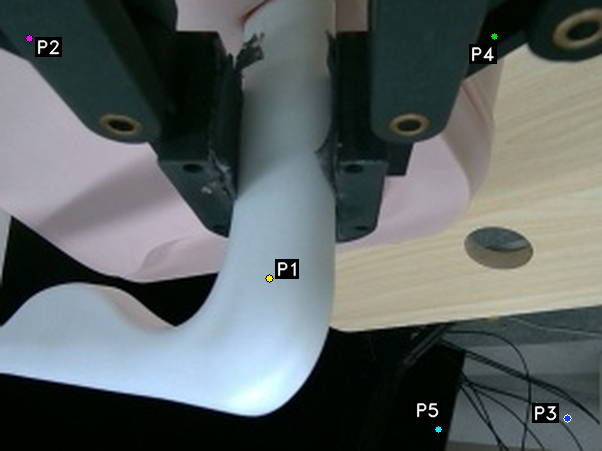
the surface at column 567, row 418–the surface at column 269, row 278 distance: 2.1 m
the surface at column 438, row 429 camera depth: 1.3 m
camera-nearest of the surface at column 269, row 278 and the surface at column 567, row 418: The surface at column 269, row 278
